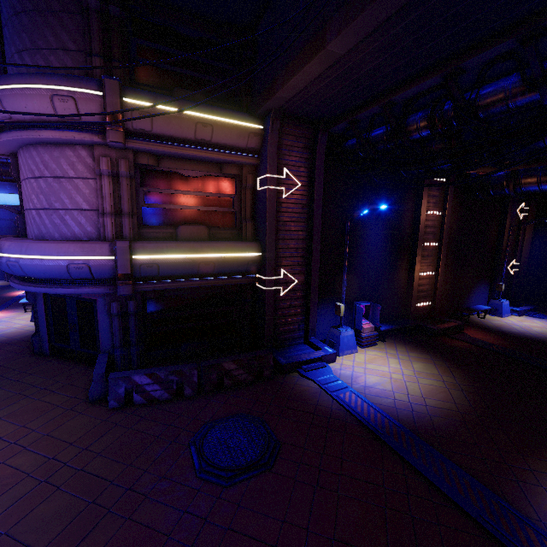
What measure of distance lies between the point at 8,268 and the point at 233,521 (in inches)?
383

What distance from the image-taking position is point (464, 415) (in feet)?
25.9

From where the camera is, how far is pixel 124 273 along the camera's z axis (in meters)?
8.67

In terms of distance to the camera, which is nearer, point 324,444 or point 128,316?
point 324,444

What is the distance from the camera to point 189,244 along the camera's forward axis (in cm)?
969

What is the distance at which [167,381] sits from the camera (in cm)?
837

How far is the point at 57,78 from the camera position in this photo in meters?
7.54

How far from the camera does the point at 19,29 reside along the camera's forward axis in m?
8.23

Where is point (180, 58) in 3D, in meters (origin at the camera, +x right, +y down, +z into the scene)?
(-1.25, -2.89, 3.68)

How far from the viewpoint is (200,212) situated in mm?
10742

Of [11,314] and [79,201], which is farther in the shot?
[11,314]

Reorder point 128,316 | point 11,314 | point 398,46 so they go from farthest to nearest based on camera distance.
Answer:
1. point 11,314
2. point 128,316
3. point 398,46

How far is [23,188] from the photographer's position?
9.52 meters

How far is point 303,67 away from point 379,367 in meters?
10.2

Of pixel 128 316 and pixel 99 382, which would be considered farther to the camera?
pixel 128 316

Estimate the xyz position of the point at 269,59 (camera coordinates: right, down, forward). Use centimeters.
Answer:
(-13, -701, 895)

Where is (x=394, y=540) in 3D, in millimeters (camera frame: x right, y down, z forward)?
(2062, 4555, 4664)

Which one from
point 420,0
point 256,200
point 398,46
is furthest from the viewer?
point 256,200

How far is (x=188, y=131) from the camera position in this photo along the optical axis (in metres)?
9.10

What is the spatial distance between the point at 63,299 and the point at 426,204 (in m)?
17.0

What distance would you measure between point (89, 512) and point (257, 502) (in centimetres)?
309

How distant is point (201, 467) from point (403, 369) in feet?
26.2

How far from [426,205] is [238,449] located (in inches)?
549
